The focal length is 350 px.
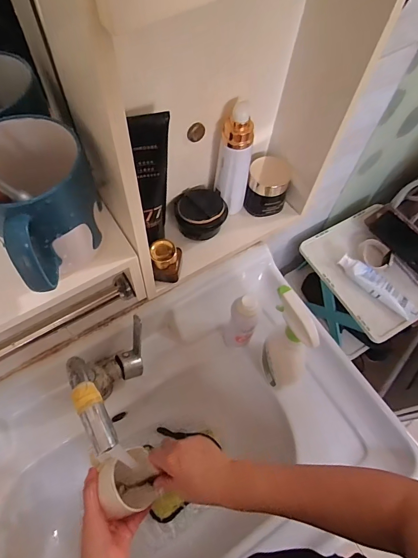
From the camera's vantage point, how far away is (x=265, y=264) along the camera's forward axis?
2.333ft

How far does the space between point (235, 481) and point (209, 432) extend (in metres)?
0.294

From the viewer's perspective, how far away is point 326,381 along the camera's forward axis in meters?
0.645

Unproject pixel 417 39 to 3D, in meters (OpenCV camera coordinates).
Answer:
(0.283, -0.326, 0.497)

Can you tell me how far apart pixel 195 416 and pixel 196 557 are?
225 mm

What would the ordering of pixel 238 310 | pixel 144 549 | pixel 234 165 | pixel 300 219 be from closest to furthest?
pixel 234 165
pixel 238 310
pixel 144 549
pixel 300 219

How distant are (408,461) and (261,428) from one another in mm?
241

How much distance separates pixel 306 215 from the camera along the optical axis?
781 millimetres

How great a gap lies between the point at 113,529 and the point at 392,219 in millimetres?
796

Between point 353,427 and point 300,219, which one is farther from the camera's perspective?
point 300,219

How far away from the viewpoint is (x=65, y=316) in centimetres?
36.9

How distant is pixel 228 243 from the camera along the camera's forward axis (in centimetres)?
67.5

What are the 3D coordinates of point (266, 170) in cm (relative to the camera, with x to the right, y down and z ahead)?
(7.8, -14.9, 48.7)

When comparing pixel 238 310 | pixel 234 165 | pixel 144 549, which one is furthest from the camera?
pixel 144 549

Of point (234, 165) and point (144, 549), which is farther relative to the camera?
point (144, 549)

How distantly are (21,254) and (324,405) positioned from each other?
588 millimetres

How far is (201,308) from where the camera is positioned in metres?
0.678

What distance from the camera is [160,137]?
12.15 inches

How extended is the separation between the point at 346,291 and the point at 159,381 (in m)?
0.422

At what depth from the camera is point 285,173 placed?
0.455 metres

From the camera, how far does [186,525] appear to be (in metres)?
0.620

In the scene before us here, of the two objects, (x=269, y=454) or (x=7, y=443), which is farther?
(x=269, y=454)

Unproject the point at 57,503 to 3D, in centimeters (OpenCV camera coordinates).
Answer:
(-25.8, 38.1, 57.8)
